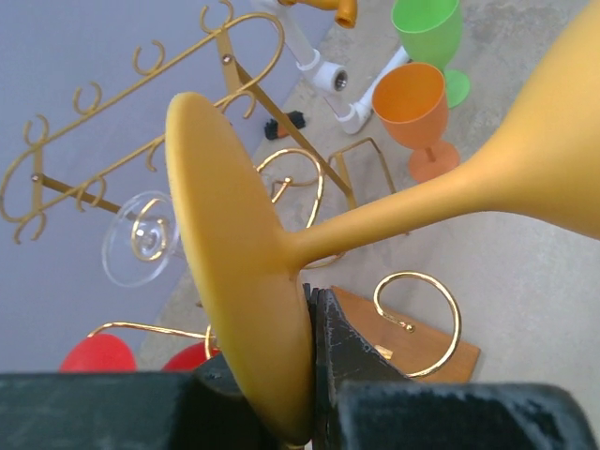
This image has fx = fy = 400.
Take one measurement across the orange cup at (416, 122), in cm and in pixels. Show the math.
True size ≈ 7.1 cm
Edge pixels: (391, 135), (448, 107)
Size in the image = sqrt((448 - 391)^2 + (135 - 107)^2) = 64 px
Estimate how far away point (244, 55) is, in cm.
65.7
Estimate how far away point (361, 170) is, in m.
0.641
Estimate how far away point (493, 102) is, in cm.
59.3
